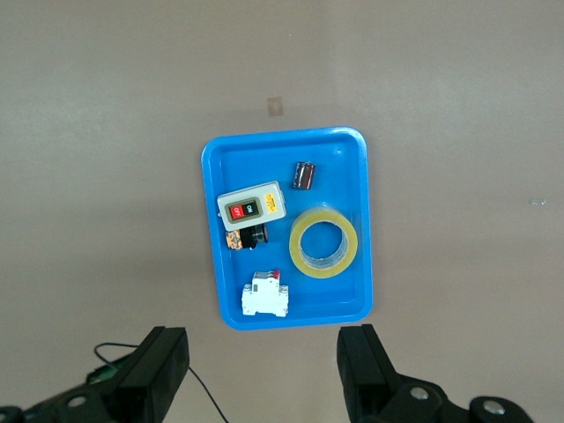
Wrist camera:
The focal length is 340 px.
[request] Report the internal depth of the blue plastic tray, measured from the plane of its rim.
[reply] ~0.029 m
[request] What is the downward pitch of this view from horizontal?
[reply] ~80 deg
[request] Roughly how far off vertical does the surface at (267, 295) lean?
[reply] ~87 deg
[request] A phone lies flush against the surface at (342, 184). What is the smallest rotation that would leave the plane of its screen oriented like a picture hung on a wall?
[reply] ~89 deg
